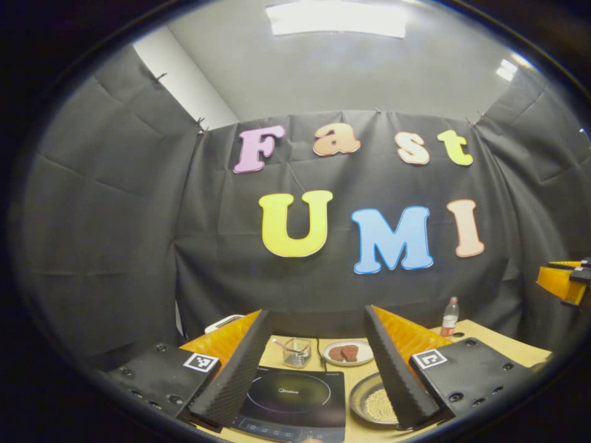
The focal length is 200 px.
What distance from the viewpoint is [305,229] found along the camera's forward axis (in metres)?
0.93

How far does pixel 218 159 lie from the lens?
3.942 feet

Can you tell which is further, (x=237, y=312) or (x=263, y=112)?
(x=263, y=112)

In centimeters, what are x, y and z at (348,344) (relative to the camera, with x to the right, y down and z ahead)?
(20.8, 58.0, 64.2)

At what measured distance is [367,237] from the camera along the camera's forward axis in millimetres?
852

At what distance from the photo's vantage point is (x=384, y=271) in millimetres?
791

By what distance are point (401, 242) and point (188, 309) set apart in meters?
1.23

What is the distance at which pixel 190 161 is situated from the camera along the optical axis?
4.073 feet

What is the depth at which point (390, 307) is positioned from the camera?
0.73m

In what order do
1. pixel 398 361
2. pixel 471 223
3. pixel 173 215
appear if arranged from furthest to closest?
pixel 173 215 > pixel 471 223 > pixel 398 361

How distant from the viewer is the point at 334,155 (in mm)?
1009

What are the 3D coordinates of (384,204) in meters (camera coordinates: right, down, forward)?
(0.428, -0.095, 0.878)

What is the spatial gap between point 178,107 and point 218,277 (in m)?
1.47

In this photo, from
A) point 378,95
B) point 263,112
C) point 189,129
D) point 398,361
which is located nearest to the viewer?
point 398,361

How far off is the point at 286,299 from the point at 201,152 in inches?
48.75

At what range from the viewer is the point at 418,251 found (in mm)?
772

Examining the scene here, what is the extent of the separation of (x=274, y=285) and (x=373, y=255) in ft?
1.61

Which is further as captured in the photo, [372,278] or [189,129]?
[189,129]

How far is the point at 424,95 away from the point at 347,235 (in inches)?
98.43

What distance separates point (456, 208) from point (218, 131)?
5.621ft

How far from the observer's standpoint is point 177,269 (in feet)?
3.20

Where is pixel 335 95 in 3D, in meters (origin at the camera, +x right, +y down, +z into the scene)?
(0.498, -1.972, 2.134)
